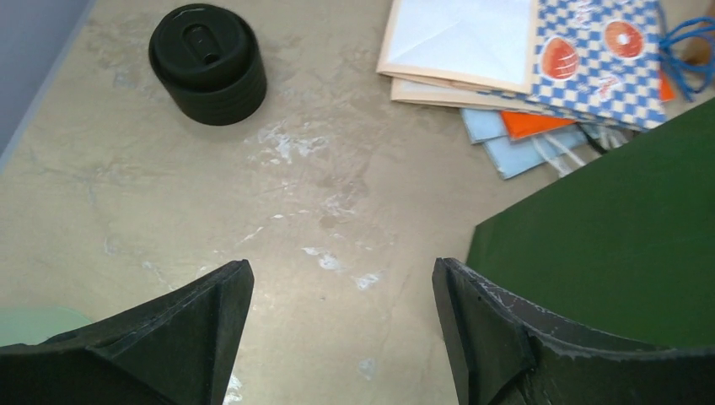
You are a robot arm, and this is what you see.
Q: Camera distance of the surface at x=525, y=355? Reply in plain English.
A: The range from the camera to the surface at x=525, y=355 is 74 mm.
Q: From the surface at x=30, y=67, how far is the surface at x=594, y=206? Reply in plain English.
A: The distance of the surface at x=30, y=67 from the surface at x=594, y=206 is about 497 mm.
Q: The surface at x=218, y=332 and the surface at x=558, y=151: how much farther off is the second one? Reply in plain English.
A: From the viewpoint, the surface at x=558, y=151 is farther than the surface at x=218, y=332 by approximately 248 mm.
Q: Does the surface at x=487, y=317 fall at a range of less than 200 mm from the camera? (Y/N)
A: Y
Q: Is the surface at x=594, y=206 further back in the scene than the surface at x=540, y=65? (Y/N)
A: N
